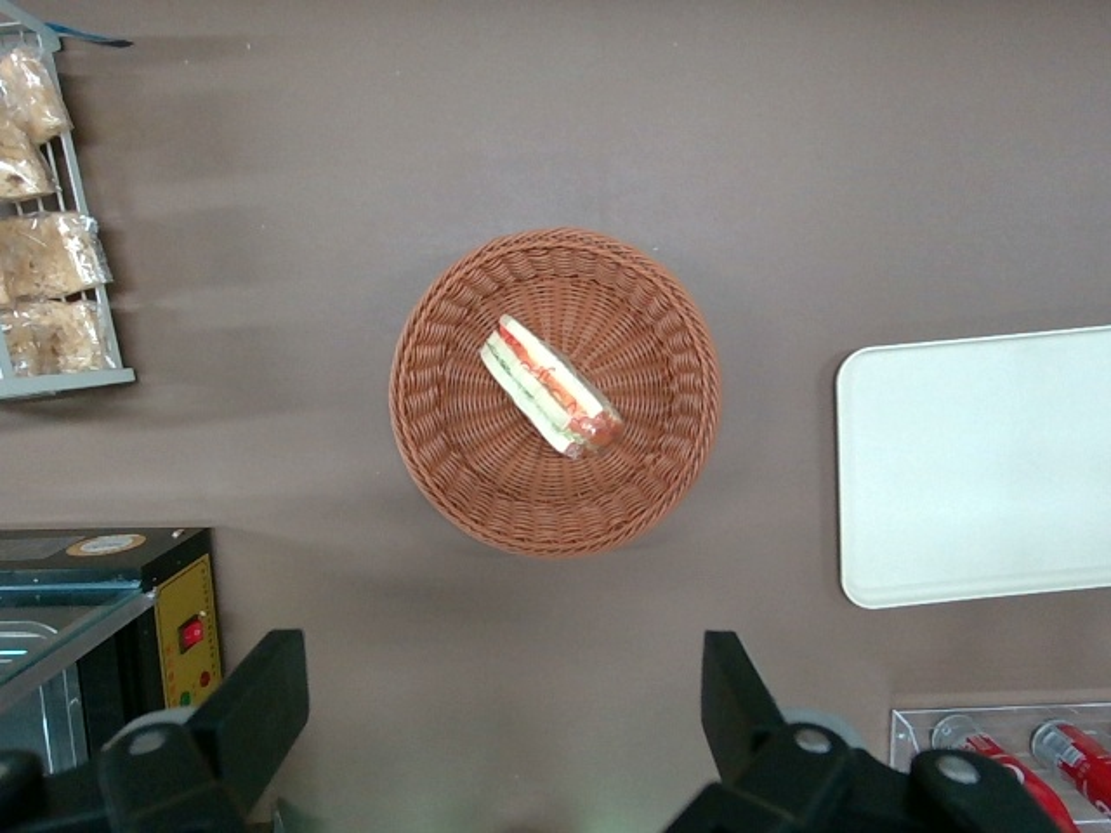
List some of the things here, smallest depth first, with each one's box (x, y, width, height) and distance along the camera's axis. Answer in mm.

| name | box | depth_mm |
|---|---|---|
| black yellow toaster oven | [0, 528, 222, 244] | 491 |
| packaged bread | [0, 309, 42, 68] | 541 |
| wrapped sandwich | [481, 316, 142, 142] | 545 |
| packaged bread | [0, 212, 111, 86] | 545 |
| packaged bread | [19, 300, 94, 73] | 560 |
| brown wicker basket | [389, 227, 331, 330] | 599 |
| white tray | [837, 326, 274, 281] | 636 |
| red soda can | [932, 715, 148, 118] | 681 |

